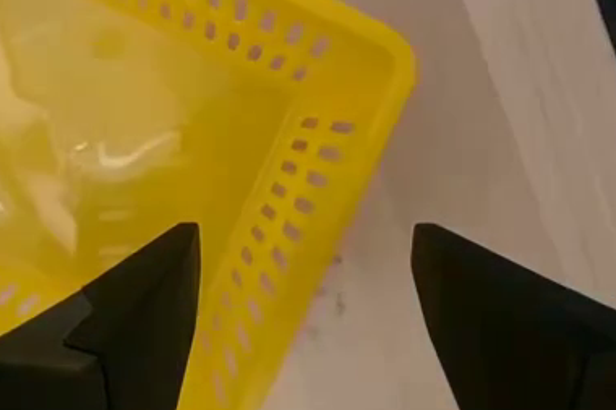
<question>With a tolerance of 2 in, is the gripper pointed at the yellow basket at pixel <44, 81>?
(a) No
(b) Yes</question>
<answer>(a)</answer>
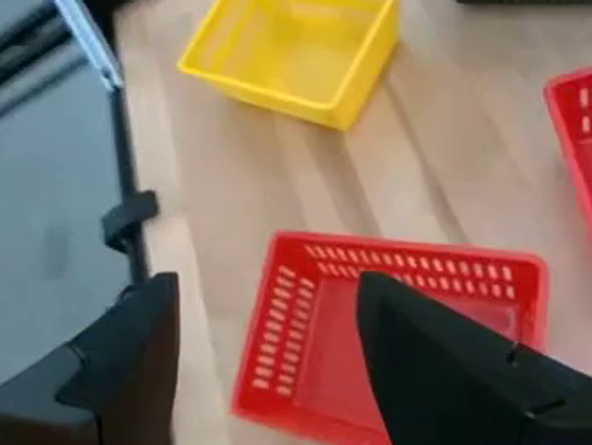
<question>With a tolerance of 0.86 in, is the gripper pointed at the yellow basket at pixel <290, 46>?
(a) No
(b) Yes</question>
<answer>(a)</answer>
